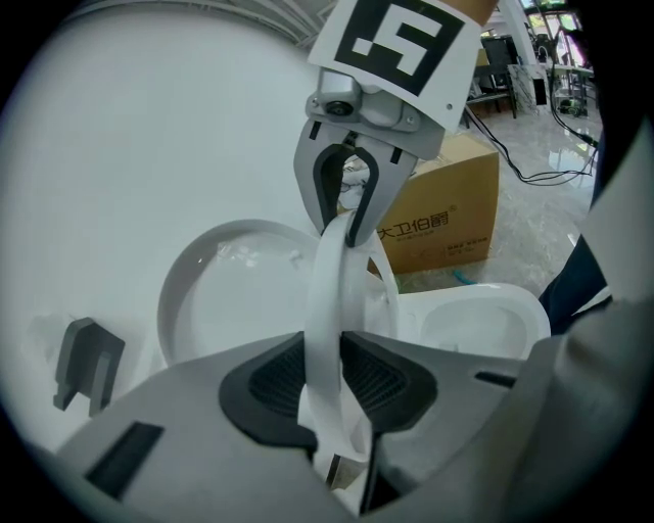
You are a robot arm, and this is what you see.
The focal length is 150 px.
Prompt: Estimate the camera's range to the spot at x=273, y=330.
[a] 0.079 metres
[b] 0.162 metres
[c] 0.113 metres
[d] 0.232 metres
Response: [d] 0.232 metres

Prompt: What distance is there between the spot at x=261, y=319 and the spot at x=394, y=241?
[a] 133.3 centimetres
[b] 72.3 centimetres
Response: [b] 72.3 centimetres

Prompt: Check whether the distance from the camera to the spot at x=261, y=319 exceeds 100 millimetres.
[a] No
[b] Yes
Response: [b] Yes

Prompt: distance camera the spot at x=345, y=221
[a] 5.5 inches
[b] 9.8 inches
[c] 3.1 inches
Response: [a] 5.5 inches

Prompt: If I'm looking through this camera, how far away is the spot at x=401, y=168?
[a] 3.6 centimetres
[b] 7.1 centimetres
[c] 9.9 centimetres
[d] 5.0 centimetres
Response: [c] 9.9 centimetres

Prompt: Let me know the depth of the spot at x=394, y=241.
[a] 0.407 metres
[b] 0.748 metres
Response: [b] 0.748 metres

